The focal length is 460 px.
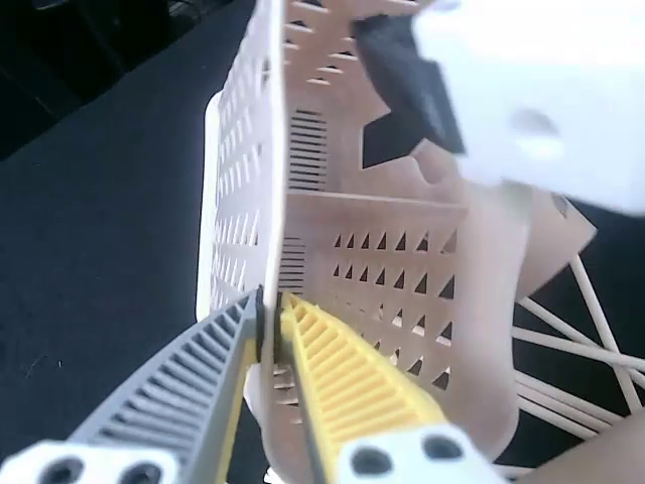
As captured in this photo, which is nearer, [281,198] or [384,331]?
[281,198]

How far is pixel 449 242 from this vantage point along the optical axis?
168 mm

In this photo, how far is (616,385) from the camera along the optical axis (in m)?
0.226

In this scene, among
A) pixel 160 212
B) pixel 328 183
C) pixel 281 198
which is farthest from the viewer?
pixel 160 212

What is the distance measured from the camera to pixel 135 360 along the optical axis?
28.2cm

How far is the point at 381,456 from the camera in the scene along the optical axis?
0.239 ft

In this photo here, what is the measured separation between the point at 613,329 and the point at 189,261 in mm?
240

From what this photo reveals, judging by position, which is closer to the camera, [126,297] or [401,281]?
[401,281]

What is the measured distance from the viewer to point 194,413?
85 mm

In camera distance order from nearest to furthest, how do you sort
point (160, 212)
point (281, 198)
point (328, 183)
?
point (281, 198) → point (328, 183) → point (160, 212)

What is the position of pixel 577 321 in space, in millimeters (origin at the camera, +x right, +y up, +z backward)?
(138, -44, -239)

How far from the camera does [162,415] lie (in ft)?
0.269

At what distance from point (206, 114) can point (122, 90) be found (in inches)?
3.16

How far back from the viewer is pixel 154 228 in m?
0.306

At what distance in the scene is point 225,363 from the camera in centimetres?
9.9

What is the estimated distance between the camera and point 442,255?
16.9 cm

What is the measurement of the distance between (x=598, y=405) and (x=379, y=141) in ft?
0.617

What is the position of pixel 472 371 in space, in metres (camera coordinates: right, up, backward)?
(0.053, -0.045, -0.152)

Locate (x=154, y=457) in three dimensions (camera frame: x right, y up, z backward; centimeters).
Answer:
(-2.4, -3.4, -7.0)

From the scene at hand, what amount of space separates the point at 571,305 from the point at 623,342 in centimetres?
2.8

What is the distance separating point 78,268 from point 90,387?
7.9cm

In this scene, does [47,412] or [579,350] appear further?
[47,412]

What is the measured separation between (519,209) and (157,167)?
9.91 inches
